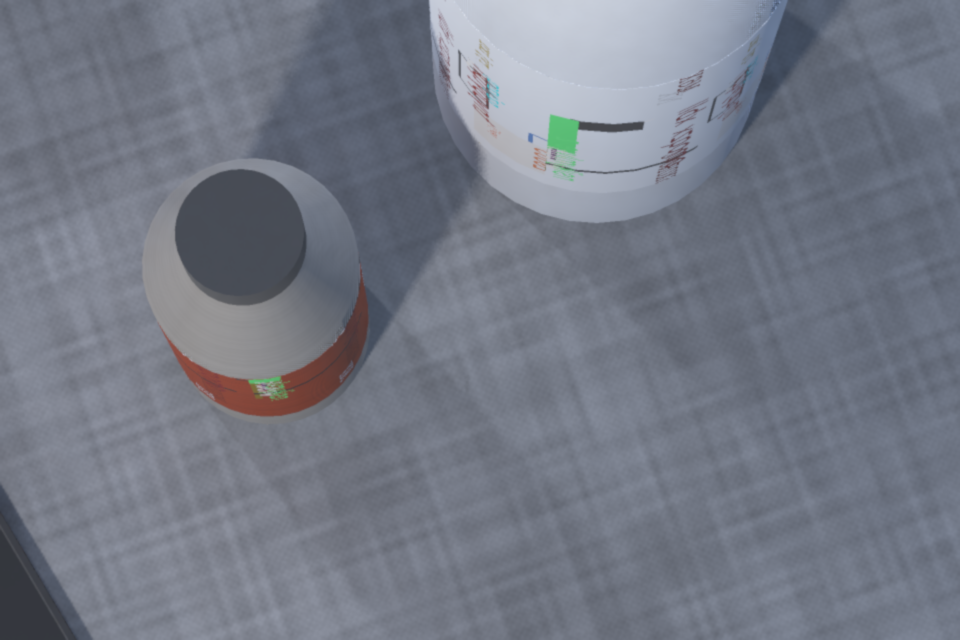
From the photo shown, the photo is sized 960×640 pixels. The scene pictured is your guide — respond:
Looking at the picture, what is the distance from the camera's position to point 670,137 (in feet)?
2.839

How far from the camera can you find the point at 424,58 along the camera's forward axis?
965 mm

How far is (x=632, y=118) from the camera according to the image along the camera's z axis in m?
0.835

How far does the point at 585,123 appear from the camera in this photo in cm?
84.0

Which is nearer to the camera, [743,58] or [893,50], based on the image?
[743,58]

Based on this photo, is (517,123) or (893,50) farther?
(893,50)

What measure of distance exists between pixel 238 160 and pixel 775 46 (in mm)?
175

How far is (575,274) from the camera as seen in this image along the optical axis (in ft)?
3.132

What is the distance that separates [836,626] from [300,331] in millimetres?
181

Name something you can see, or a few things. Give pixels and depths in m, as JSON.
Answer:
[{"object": "bottle", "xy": [258, 289], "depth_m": 0.820}]

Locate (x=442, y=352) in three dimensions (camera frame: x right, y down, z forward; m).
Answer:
(-0.010, 0.009, 0.951)

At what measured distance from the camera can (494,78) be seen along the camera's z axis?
2.742 feet

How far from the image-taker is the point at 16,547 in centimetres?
93.5

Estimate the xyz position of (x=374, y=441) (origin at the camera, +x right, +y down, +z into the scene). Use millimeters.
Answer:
(-28, 32, 947)

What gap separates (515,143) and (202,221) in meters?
0.101

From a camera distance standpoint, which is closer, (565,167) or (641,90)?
(641,90)

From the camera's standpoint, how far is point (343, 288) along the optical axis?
85.6 cm

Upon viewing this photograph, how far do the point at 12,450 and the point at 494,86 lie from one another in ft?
0.615
